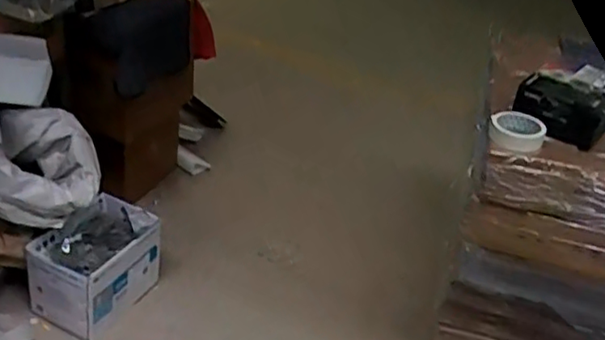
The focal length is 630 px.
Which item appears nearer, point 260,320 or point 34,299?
point 34,299

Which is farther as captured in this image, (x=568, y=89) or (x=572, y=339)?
(x=572, y=339)

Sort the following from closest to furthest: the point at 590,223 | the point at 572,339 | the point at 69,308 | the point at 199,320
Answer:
1. the point at 590,223
2. the point at 572,339
3. the point at 69,308
4. the point at 199,320

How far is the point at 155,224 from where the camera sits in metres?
1.832

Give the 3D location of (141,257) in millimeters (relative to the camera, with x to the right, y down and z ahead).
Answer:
(-463, 253, 1806)

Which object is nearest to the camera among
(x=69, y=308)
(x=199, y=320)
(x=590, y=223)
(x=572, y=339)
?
(x=590, y=223)

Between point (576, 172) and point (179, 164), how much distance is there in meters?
1.691

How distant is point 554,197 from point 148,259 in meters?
1.173

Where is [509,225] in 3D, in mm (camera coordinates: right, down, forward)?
(391, 105, 1184)

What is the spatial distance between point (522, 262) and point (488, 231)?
0.563ft

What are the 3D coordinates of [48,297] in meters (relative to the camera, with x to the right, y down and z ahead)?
(-0.660, 0.331, 1.625)

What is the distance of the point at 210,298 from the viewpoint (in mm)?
1886

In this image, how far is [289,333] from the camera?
184.4cm

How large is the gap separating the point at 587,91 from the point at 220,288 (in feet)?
3.888

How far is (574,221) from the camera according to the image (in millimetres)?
1145

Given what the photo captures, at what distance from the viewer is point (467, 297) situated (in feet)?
4.882

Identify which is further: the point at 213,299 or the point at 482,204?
the point at 213,299

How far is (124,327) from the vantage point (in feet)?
5.763

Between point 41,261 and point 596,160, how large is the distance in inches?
52.96

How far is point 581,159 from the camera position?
117.8cm

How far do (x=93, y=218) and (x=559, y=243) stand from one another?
129.1 centimetres

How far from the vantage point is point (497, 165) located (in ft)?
3.745

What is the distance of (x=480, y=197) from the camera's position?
3.823ft
